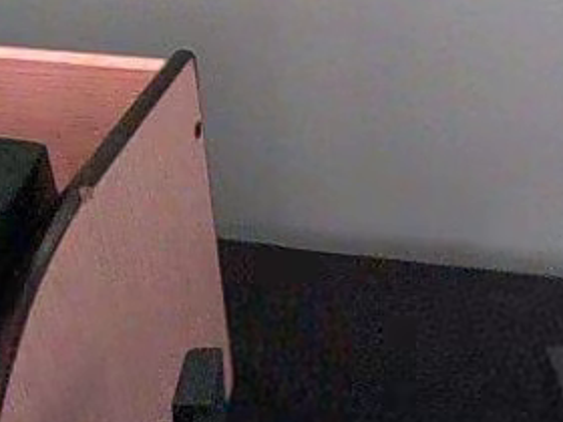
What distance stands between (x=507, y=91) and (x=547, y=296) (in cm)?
8.9

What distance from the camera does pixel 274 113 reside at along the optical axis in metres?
0.336

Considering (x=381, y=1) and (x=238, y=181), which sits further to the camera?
(x=238, y=181)

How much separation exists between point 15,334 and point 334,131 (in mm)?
203

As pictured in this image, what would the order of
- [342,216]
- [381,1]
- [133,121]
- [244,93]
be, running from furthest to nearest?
[342,216] → [244,93] → [381,1] → [133,121]

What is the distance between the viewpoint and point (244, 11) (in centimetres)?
31.0

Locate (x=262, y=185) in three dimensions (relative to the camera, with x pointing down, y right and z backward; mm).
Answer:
(-12, -8, -361)

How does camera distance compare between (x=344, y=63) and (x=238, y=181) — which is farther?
(x=238, y=181)

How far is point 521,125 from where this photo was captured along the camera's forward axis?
31.1 cm

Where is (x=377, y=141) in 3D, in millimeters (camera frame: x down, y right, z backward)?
(-30, 41, -333)

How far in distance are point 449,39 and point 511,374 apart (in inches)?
5.08

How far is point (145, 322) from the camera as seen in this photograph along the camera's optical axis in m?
0.212

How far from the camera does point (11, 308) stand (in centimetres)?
15.6

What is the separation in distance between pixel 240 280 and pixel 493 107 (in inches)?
5.15

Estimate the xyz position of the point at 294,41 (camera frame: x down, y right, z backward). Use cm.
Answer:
(-6.8, 0.5, -31.3)

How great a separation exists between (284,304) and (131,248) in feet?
0.487

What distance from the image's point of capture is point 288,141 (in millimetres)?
344

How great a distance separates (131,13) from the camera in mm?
323

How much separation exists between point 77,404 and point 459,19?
0.193 meters

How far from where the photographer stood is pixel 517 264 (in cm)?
35.5

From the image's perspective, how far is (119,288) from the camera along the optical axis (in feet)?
0.635

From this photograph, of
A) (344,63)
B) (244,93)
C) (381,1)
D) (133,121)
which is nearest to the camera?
(133,121)
